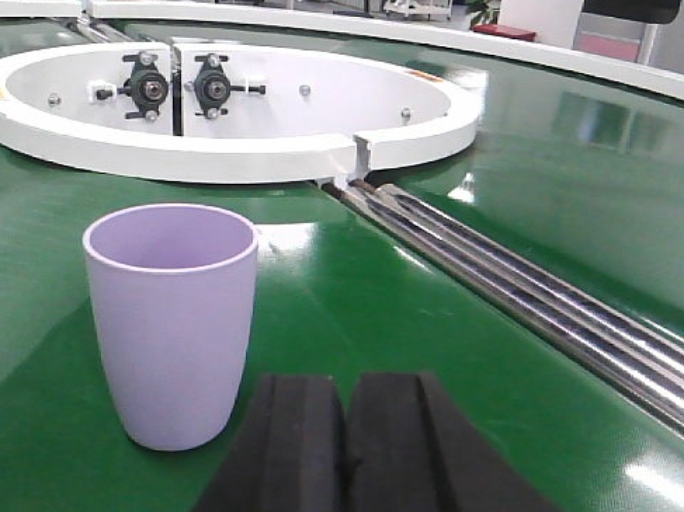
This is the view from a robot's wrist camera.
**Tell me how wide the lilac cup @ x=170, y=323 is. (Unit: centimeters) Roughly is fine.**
7

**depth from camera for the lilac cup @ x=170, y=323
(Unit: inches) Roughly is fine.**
12

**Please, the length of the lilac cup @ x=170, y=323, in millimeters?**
119

